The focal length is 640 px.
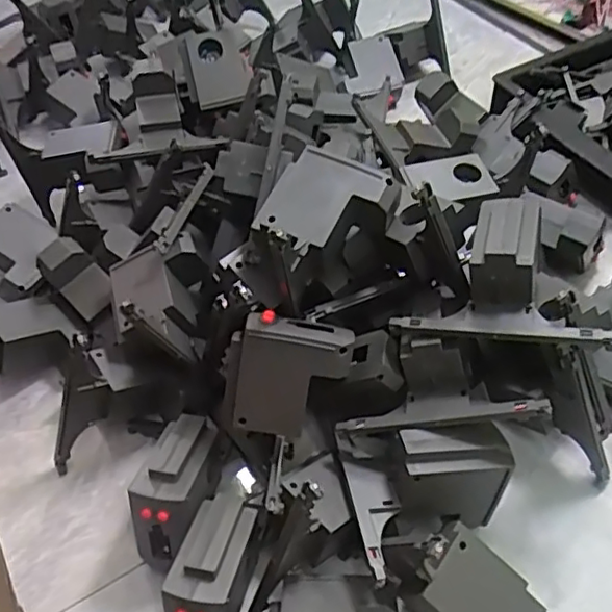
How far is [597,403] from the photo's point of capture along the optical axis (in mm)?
456

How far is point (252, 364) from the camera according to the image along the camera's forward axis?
0.435 m

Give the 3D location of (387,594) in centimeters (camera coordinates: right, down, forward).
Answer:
(5.4, 18.9, 42.3)

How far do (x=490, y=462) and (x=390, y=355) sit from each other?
9.6cm

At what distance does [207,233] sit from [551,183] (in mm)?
327

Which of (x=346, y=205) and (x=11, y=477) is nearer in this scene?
(x=346, y=205)

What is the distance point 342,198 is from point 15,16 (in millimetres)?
717

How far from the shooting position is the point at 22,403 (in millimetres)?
575

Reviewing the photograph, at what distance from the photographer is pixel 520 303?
1.385 ft

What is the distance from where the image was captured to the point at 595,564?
45.6 centimetres

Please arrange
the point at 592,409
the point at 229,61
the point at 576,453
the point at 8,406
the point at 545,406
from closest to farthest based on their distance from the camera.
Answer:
the point at 545,406 → the point at 592,409 → the point at 576,453 → the point at 8,406 → the point at 229,61

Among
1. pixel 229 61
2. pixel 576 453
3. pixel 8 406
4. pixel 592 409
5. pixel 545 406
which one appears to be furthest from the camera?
pixel 229 61

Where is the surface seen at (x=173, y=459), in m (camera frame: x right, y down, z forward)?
(-0.091, 0.105, 0.442)

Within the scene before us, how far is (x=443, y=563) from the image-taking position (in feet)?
1.297

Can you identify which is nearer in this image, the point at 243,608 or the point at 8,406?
the point at 243,608

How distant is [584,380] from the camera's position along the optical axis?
43.9 cm

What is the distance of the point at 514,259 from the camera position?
1.343ft

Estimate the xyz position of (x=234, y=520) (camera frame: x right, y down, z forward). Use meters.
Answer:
(-0.047, 0.141, 0.423)

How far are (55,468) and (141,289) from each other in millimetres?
165

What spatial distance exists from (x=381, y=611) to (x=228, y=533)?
0.108 metres

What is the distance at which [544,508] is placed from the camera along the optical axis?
1.586 ft

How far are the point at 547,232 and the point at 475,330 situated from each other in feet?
0.667

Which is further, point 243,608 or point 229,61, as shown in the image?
point 229,61
